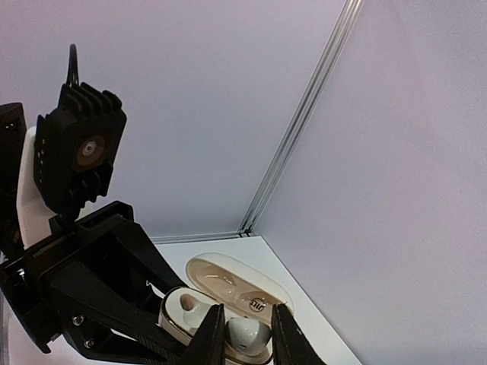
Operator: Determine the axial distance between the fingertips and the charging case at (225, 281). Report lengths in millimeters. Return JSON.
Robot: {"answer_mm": 17}
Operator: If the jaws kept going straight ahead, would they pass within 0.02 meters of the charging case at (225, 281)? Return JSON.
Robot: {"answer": true}
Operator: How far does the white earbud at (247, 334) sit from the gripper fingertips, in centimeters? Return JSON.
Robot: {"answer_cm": 0.9}
